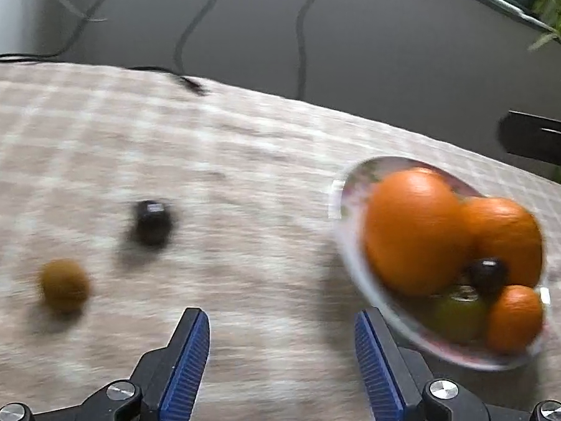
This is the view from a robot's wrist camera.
> If I drag the small brown fruit at (64, 286) straight away from the greenish fruit at (459, 314), which way does it move in the image, left or right?
Left
> Turn this picture upside down. Is the dark round fruit at (153, 223) then on the left or right of the small brown fruit at (64, 286)?
Left
> To line the greenish fruit at (459, 314) up vertically with the dark round fruit at (153, 223) in the picture, must the greenish fruit at (459, 314) slide to the right?
No
